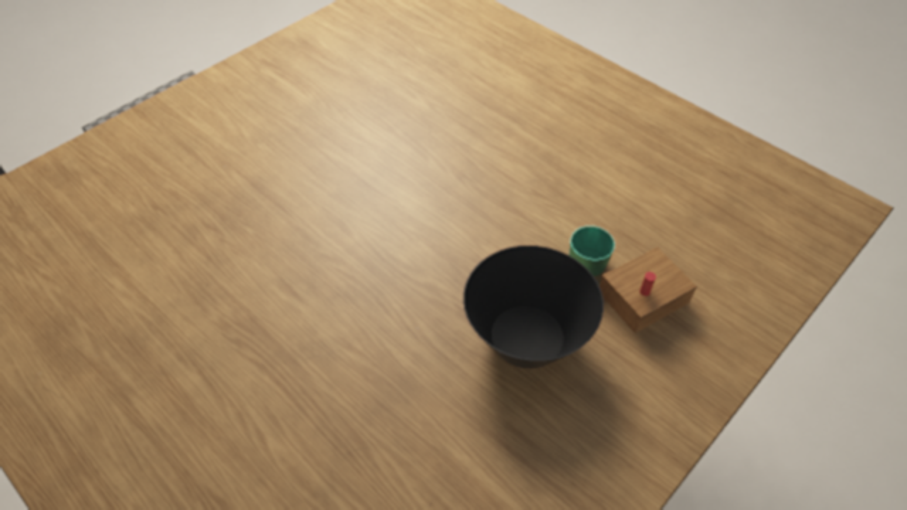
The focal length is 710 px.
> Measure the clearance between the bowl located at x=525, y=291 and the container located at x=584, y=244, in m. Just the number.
0.048
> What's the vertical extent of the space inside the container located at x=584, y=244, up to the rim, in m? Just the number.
0.038
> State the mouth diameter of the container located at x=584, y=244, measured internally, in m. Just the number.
0.053
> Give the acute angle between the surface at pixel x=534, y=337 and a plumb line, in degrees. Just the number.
90
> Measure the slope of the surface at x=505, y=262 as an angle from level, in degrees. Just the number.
67
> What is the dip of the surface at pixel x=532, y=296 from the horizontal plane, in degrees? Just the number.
66
